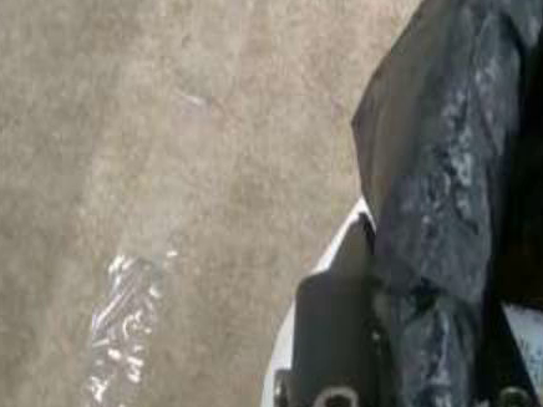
Between the point at <197, 352> and the point at <122, 6>, the one closer to the camera is the point at <197, 352>.
Seen from the camera, the point at <270, 36> lies at a depth of 619 millimeters.
Between the point at <216, 97> and the point at <62, 346>, the more distant from the lens is the point at <216, 97>.
Relative to the camera, the point at <151, 95> sits at a depth of 576 millimeters.
The vector from the point at <270, 36> to the point at <216, 97> has a length of 81 millimeters.
The z-distance from the camera to the point at <294, 268> is 515 millimeters.
The distance separating the point at <122, 6> and the point at <197, 352> is roughly 282 millimeters.
